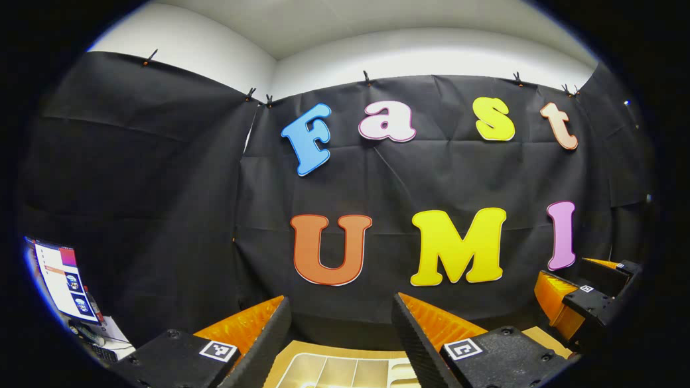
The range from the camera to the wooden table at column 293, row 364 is 13.1 inches.
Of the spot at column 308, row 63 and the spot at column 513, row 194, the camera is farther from the spot at column 308, row 63.
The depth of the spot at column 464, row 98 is 27.0 inches.
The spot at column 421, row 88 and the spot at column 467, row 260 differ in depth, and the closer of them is the spot at column 467, row 260.
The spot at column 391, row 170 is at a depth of 26.7 inches.
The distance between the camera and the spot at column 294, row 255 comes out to 26.8 inches.
